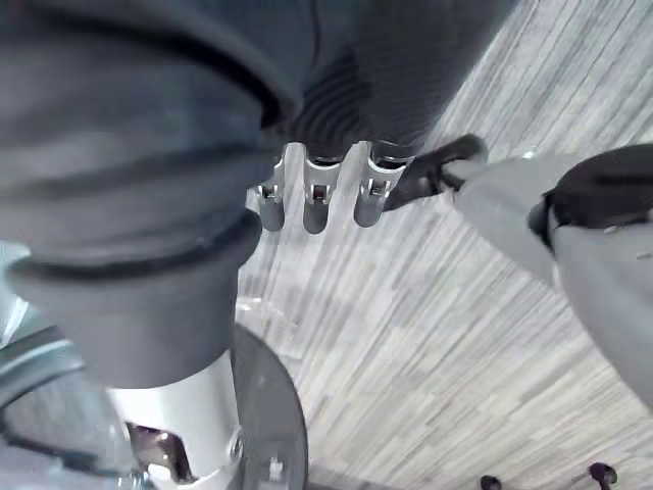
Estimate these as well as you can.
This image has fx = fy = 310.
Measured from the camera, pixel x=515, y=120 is 48 cm away.
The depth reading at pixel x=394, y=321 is 76 cm.
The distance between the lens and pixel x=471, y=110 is 48 cm.
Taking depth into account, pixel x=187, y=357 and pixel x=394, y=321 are 74 cm apart.
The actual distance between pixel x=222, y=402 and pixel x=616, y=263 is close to 23 cm.
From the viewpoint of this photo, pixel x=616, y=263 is 18 cm away.
